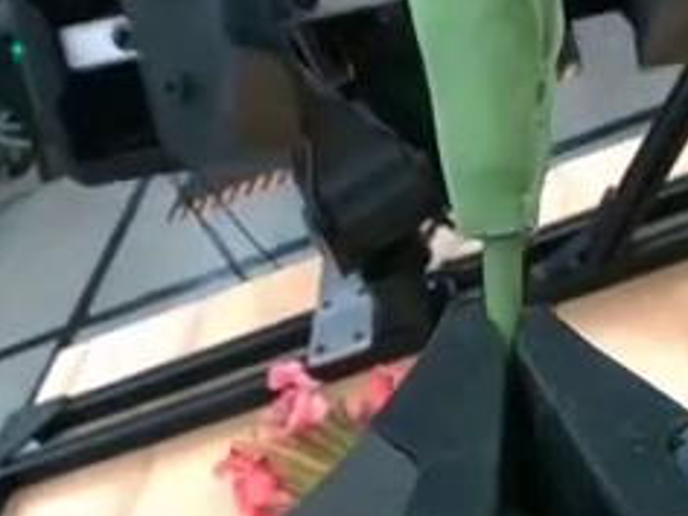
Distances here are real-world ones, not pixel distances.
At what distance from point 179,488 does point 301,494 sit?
0.144 metres

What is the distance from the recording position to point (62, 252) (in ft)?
11.962

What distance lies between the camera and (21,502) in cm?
77.8

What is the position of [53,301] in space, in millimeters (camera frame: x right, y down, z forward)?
(-982, 145, 3339)

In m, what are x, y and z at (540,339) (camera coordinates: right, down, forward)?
(0.020, 0.008, 0.095)

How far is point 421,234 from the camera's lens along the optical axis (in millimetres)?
673

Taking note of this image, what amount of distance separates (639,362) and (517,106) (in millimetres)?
513

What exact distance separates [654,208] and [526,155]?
0.593m

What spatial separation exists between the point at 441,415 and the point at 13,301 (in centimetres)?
362.3

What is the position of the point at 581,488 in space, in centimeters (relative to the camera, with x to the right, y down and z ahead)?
(1.9, 1.9, 7.6)

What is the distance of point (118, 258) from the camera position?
11.095ft

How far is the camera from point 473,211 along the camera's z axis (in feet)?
0.342

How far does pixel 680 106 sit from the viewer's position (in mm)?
567

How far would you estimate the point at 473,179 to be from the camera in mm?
103

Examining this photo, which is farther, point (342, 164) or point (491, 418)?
point (342, 164)

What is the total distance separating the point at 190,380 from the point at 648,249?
376 millimetres

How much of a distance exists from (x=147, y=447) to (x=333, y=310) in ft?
0.591

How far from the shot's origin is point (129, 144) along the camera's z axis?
221 mm

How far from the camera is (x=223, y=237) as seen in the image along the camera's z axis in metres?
3.085
